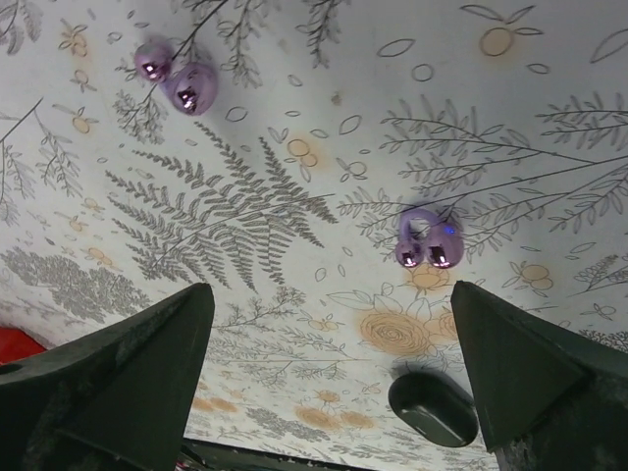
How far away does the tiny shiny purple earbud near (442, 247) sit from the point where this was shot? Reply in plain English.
The camera is separated from the tiny shiny purple earbud near (442, 247) by 16.6 cm.
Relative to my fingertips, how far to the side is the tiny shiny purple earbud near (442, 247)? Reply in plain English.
To be in line with the tiny shiny purple earbud near (442, 247), the fingertips should slide 4.3 cm to the right.
